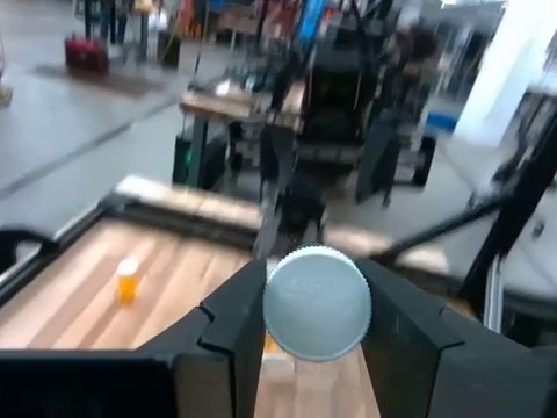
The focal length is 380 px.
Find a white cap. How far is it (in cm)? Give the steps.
Pixel: (317, 292)
Opposite edges: (317, 246), (317, 361)
Size in the image = 361 - 246 = 115 px
Real size ≈ 2.7 cm
Depth = focal length × real size / size in the image = 380 × 2.7 / 115 = 8.9 cm
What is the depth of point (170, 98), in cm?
490.2
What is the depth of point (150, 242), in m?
0.703
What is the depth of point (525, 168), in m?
0.602
